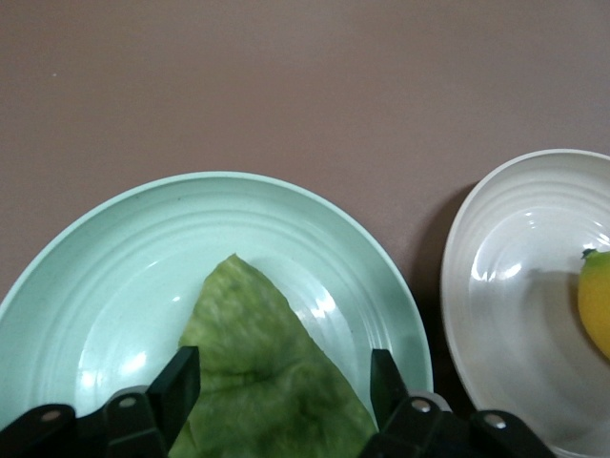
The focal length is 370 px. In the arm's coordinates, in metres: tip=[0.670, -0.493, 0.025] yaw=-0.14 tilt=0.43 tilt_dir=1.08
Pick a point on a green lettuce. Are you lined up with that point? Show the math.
Green lettuce: pixel (274, 400)
Where the gripper would land: (284, 372)
Gap right in the picture ≈ -0.005 m
Gap up in the picture ≈ -0.012 m
Picture right, in the arm's axes = (cos(yaw), sin(yaw)) = (cos(-0.14), sin(-0.14)) = (0.990, -0.140)
Picture up, in the arm's axes = (-sin(yaw), cos(yaw)) = (0.140, 0.990)
Move = gap right * picture right + gap up * picture up = -0.005 * (0.990, -0.140) + (-0.012) * (0.140, 0.990) = (-0.007, -0.011) m
Target = tip + move = (0.670, -0.493) + (-0.007, -0.011) = (0.663, -0.504) m
Distance to move = sqrt((-0.007)^2 + (-0.011)^2) = 0.013 m
Lined up (within 0.02 m)? 0.013 < 0.02, so yes
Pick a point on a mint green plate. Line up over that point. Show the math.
Mint green plate: pixel (93, 315)
Where the gripper would land: (284, 372)
Gap right in the picture ≈ -0.091 m
Gap up in the picture ≈ 0.028 m
Picture right, in the arm's axes = (cos(yaw), sin(yaw)) = (cos(-0.14), sin(-0.14)) = (0.990, -0.140)
Picture up, in the arm's axes = (-sin(yaw), cos(yaw)) = (0.140, 0.990)
Move = gap right * picture right + gap up * picture up = -0.091 * (0.990, -0.140) + 0.028 * (0.140, 0.990) = (-0.086, 0.040) m
Target = tip + move = (0.670, -0.493) + (-0.086, 0.040) = (0.584, -0.453) m
Distance to move = sqrt((-0.086)^2 + 0.040^2) = 0.095 m
Lined up already (within 0.02 m)? 0.095 >= 0.02, so no
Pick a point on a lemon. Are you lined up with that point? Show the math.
Lemon: pixel (594, 281)
Where the gripper would land: (284, 372)
Gap right in the picture ≈ 0.169 m
Gap up in the picture ≈ 0.042 m
Picture right, in the arm's axes = (cos(yaw), sin(yaw)) = (cos(-0.14), sin(-0.14)) = (0.990, -0.140)
Picture up, in the arm's axes = (-sin(yaw), cos(yaw)) = (0.140, 0.990)
Move = gap right * picture right + gap up * picture up = 0.169 * (0.990, -0.140) + 0.042 * (0.140, 0.990) = (0.173, 0.018) m
Target = tip + move = (0.670, -0.493) + (0.173, 0.018) = (0.843, -0.475) m
Distance to move = sqrt(0.173^2 + 0.018^2) = 0.174 m
Lined up (within 0.02 m)? 0.174 >= 0.02, so no
